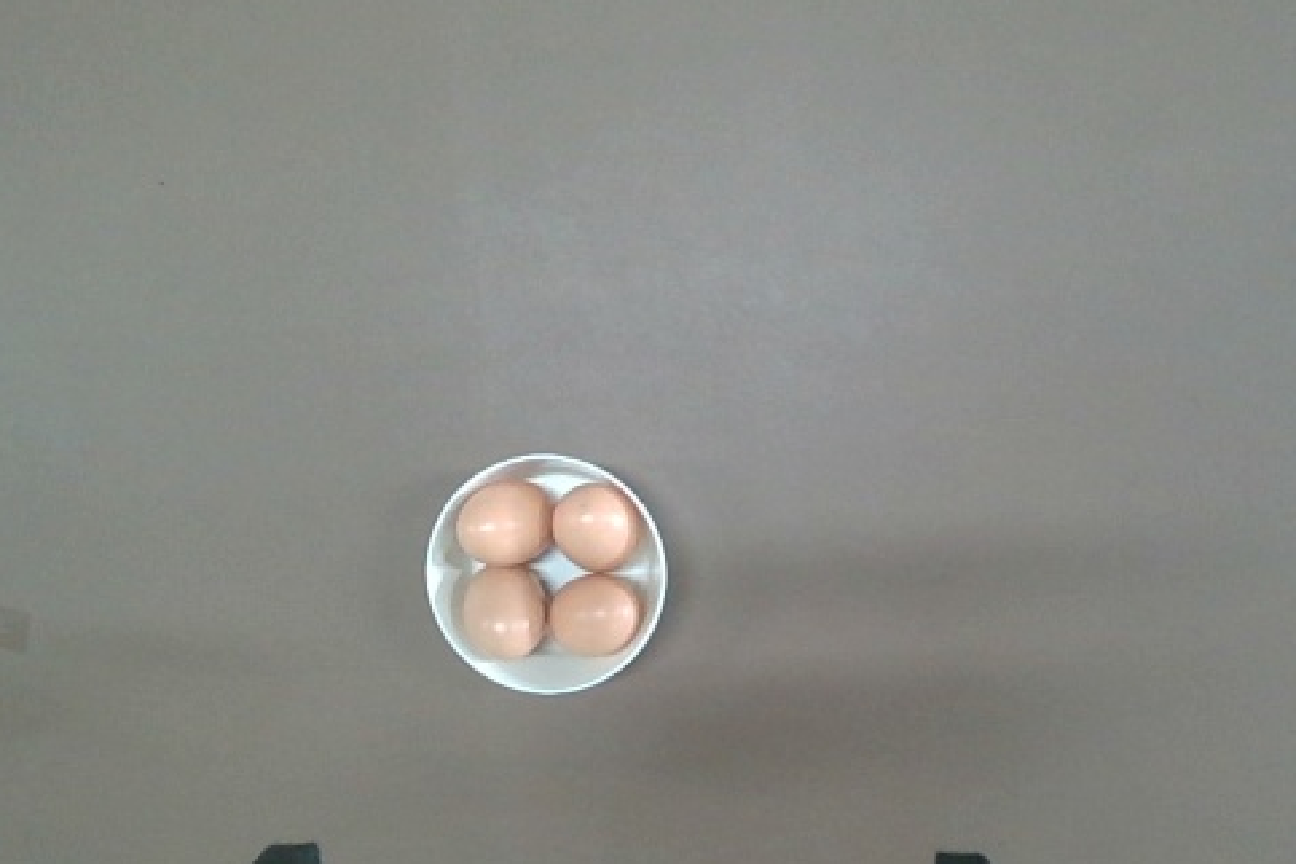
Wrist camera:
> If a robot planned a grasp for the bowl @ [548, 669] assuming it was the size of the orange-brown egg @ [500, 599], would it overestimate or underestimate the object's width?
Underestimate
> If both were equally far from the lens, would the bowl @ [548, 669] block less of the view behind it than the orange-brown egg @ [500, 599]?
No
